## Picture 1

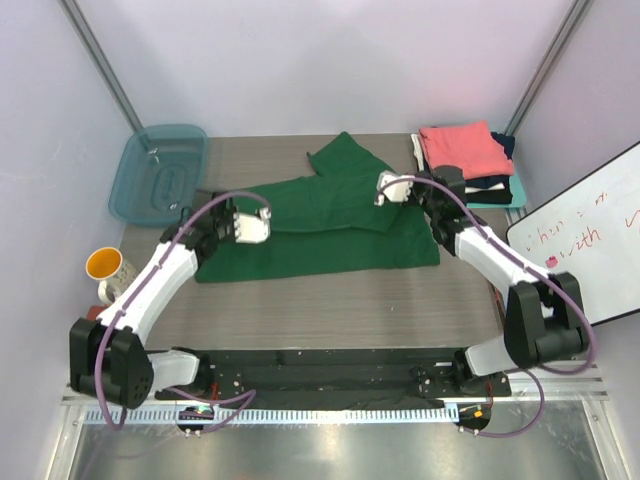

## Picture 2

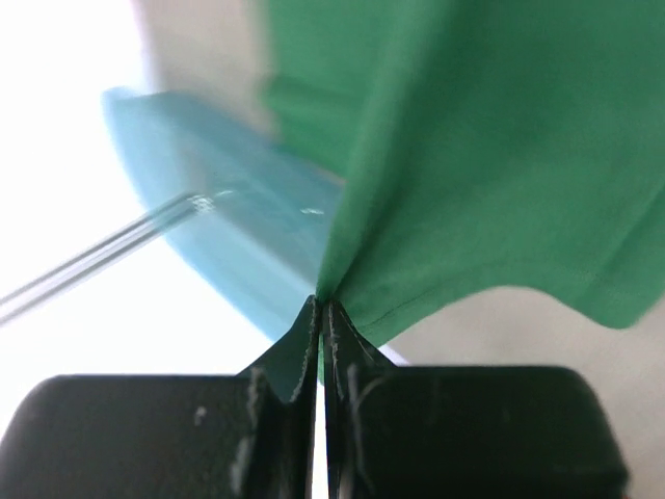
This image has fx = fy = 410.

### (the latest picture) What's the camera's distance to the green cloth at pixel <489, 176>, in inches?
The image puts the green cloth at pixel <489, 176> at a depth of 9.0 inches.

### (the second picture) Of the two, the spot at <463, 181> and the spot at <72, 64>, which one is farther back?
Seen from the camera, of the spot at <463, 181> and the spot at <72, 64> the further one is the spot at <72, 64>.

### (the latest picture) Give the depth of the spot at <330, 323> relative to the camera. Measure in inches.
Measured from the camera, the spot at <330, 323> is 4.5 inches away.

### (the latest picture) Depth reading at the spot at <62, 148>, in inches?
Measured from the camera, the spot at <62, 148> is 18.1 inches away.

